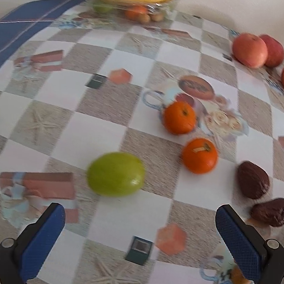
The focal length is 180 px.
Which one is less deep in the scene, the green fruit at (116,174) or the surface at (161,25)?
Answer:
the green fruit at (116,174)
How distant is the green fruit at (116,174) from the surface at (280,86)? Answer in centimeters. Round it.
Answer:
37 centimeters
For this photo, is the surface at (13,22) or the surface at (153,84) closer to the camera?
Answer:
the surface at (153,84)
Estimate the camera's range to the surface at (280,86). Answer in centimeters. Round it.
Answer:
29 centimeters
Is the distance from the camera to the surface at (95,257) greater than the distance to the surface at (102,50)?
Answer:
no
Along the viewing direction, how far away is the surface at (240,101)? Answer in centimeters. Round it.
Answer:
24 centimeters
